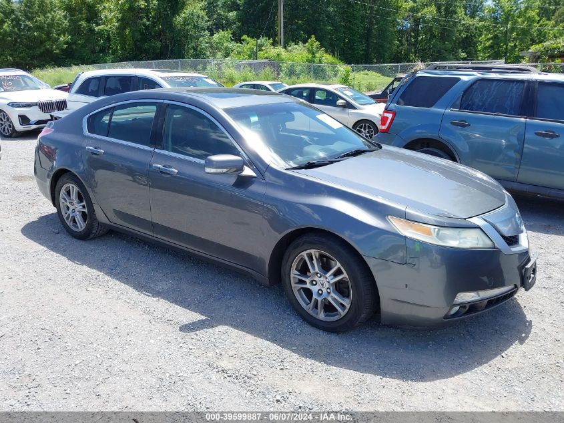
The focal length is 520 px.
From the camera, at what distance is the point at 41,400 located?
3072 mm

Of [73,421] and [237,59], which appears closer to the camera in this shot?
[73,421]

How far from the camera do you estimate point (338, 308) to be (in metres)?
3.67

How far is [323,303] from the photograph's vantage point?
12.4ft

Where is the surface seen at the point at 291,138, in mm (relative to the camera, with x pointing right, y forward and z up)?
(81, 4492, 631)

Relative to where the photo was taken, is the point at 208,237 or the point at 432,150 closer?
the point at 208,237

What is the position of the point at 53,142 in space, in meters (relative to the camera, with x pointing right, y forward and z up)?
(-2.46, 5.58, 0.74)

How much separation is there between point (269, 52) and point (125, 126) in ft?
117

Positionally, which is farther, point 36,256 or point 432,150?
point 432,150

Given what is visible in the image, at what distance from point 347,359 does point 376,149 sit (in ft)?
7.11

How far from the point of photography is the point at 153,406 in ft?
9.87

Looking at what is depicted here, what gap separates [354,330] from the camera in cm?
379

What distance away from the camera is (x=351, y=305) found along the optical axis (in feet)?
11.7

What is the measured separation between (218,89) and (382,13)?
69.8 metres

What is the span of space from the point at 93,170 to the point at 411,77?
4693mm

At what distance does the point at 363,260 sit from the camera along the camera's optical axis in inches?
139

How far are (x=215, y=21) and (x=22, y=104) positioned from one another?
53.4 metres

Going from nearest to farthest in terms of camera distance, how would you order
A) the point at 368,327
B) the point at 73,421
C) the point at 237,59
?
the point at 73,421, the point at 368,327, the point at 237,59

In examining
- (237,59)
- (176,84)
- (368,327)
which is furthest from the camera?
(237,59)

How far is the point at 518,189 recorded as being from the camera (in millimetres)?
6449

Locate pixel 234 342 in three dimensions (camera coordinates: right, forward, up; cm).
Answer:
(-33, 366, -92)

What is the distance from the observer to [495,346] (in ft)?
11.9

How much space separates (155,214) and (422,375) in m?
2.67
